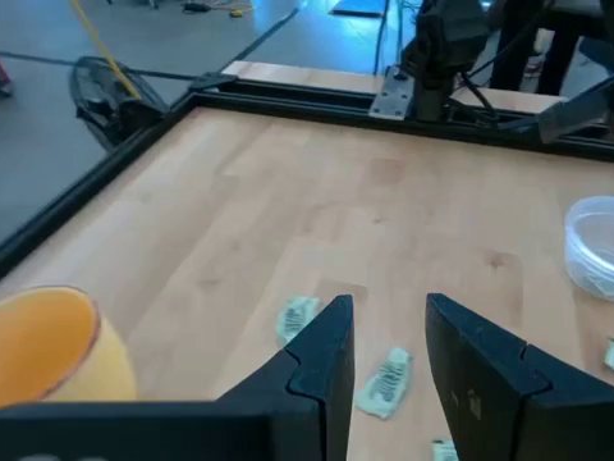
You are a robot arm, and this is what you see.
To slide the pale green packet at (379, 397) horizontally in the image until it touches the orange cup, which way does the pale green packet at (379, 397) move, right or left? left
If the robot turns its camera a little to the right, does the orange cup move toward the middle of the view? no
